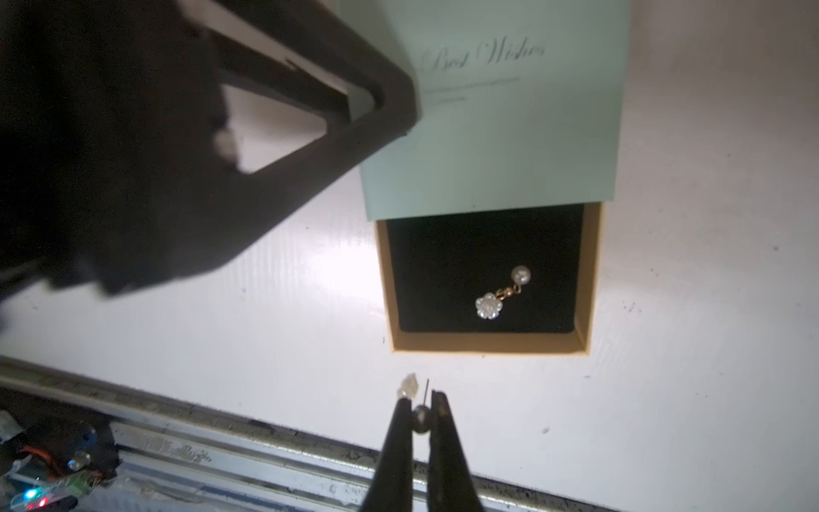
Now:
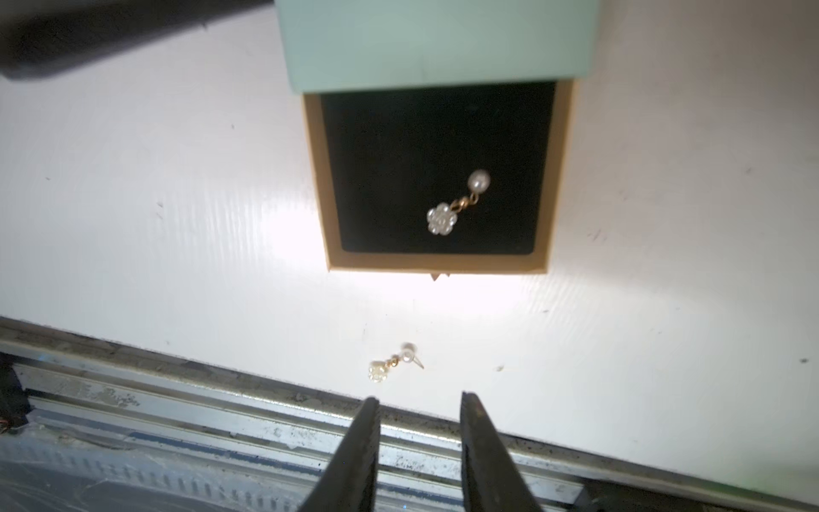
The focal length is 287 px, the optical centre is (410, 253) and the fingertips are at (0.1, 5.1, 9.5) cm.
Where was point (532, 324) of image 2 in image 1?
[574, 388]
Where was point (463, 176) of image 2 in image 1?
[507, 270]
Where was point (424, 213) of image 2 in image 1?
[473, 301]
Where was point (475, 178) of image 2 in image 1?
[517, 273]
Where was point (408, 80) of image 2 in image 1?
[461, 209]
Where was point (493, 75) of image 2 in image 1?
[532, 205]
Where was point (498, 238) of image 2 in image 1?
[540, 319]
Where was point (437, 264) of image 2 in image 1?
[486, 345]
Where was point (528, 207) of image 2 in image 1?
[567, 293]
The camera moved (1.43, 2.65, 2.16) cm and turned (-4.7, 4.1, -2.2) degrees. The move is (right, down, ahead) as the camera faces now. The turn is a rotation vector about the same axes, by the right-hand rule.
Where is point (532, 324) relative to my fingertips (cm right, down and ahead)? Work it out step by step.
Match in image 1: (574, 388)
Lens distortion: small, but non-square pixels can throw off triangulation
Estimated depth ≈ 15.7 cm
Right of the camera ≈ 6.7 cm
Down from the camera ≈ 3.6 cm
Offset = (right, down, depth) - fingertips = (6.7, 3.6, 15.7) - (0.1, 5.1, 9.5) = (6.6, -1.5, 6.2) cm
Between the fingers? no
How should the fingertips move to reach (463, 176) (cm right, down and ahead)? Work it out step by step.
Match in image 1: (507, 270)
Lens distortion: small, but non-square pixels can throw off triangulation
Estimated depth ≈ 11.9 cm
Right of the camera ≈ 2.2 cm
Down from the camera ≈ -3.0 cm
Offset = (right, down, depth) - fingertips = (2.2, -3.0, 11.9) - (0.1, 5.1, 9.5) = (2.1, -8.1, 2.4) cm
Between the fingers? no
